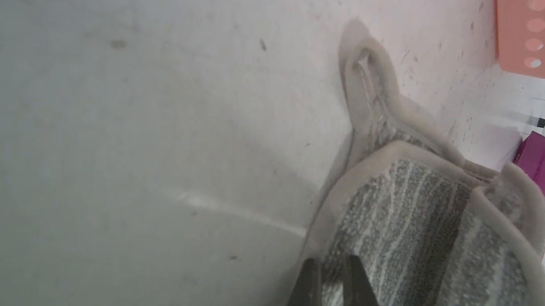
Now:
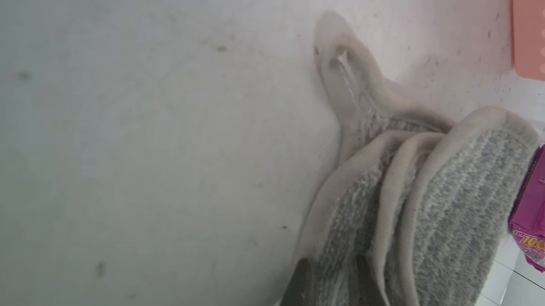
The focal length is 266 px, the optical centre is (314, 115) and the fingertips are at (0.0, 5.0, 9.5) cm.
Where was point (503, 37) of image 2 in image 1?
[486, 30]
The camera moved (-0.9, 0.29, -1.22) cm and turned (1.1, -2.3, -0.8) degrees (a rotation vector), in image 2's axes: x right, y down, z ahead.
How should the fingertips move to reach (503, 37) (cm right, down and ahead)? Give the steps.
In image 1: (486, 30)
Lens distortion: small
Corrected for the turn = (486, 30) rotated by (-1.1, 2.3, 0.8) degrees = (502, 36)
Parallax in x = 502 - 503 = -1 px, too small to triangulate
Estimated depth ≈ 17.6 cm
Right of the camera ≈ 12.5 cm
Down from the camera ≈ -4.9 cm
Offset = (right, down, depth) - fingertips = (12.5, -4.9, 17.6) - (0.0, 5.0, 9.5) = (12.5, -9.9, 8.1) cm
Would the fingertips close on that exact spot? no
